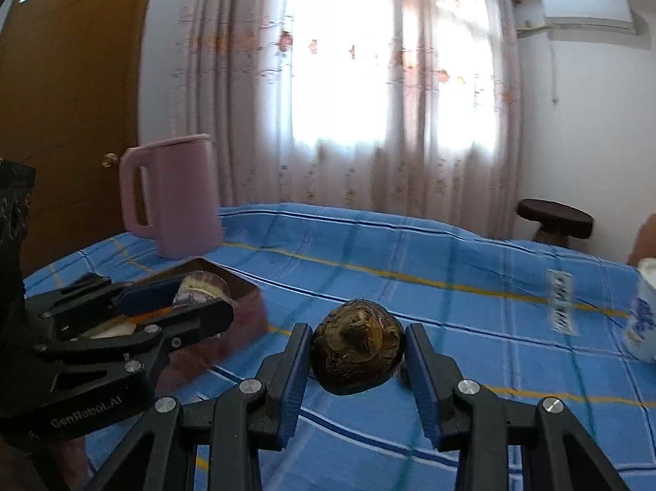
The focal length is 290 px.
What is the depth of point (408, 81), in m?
1.264
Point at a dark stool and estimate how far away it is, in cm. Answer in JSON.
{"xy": [560, 221], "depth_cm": 156.4}
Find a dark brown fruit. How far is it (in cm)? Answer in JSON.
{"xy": [357, 345], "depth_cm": 10.4}
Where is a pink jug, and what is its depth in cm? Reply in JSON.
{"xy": [182, 193], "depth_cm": 42.5}
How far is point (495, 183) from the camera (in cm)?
196.6
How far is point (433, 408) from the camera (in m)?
0.071
